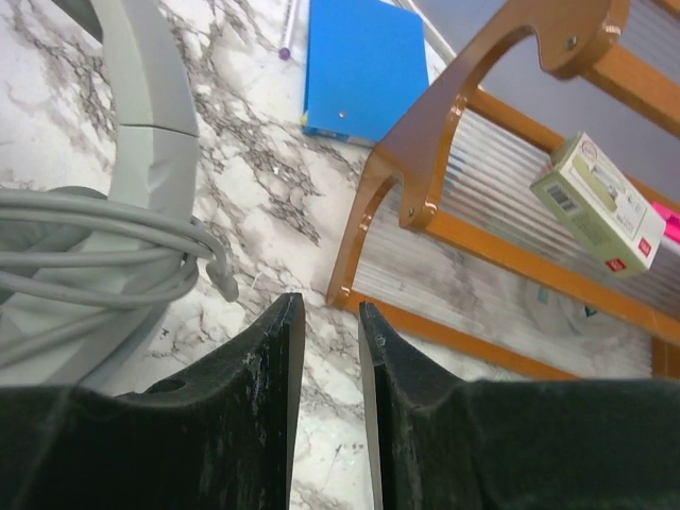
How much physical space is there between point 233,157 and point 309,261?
0.13 m

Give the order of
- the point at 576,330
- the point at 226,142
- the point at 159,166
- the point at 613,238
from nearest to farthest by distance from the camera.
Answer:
the point at 159,166
the point at 613,238
the point at 226,142
the point at 576,330

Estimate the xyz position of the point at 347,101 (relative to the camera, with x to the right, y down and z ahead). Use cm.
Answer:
(0.5, -17.9, 47.5)

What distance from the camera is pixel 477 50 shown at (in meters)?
0.30

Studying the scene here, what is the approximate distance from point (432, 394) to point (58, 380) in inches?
4.11

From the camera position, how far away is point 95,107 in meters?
0.39

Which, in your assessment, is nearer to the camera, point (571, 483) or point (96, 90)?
point (571, 483)

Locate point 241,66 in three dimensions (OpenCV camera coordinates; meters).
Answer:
(-0.112, -0.212, 0.457)

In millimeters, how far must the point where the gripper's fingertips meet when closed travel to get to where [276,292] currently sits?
270

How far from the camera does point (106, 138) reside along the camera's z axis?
0.39 m

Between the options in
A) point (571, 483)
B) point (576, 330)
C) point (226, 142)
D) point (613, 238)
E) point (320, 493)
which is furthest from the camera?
point (576, 330)

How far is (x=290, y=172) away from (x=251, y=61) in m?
0.14

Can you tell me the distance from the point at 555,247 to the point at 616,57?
0.940ft

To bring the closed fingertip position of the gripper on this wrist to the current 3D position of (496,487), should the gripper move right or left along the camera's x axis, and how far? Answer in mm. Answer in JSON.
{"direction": "right", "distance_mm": 18}

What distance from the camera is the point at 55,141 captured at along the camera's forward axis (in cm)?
37.1

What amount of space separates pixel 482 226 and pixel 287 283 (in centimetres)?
24.2

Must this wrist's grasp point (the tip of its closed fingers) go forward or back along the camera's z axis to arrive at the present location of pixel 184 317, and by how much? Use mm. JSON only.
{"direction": "forward", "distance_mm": 226}

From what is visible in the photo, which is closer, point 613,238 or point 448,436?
point 448,436

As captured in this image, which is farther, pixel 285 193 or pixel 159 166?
pixel 285 193

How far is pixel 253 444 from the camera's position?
8.8 cm

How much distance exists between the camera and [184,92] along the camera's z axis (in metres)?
0.13

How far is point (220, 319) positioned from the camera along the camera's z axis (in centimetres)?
38.6

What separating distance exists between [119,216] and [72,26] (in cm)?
41.4

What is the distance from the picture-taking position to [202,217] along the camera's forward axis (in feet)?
1.32

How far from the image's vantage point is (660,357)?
569 millimetres

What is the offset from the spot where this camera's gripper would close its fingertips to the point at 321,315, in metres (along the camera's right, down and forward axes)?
(-0.016, 0.038, 0.274)

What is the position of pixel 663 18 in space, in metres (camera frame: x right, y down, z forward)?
(0.190, -0.142, 0.245)
